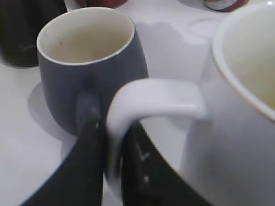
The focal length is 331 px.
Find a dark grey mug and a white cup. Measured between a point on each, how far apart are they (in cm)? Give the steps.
Dark grey mug: pixel (91, 64), depth ≈ 23.2 cm
White cup: pixel (254, 128), depth ≈ 8.4 cm
Difference in the image plane ≈ 4.9 cm
Depth difference = 23.2 - 8.4 = 14.8 cm
Distance = sqrt(difference in the image plane^2 + depth difference^2) = sqrt(4.9^2 + 14.8^2) = 15.6 cm
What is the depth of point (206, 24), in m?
0.388
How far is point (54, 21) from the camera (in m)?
0.273
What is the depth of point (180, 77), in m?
0.323
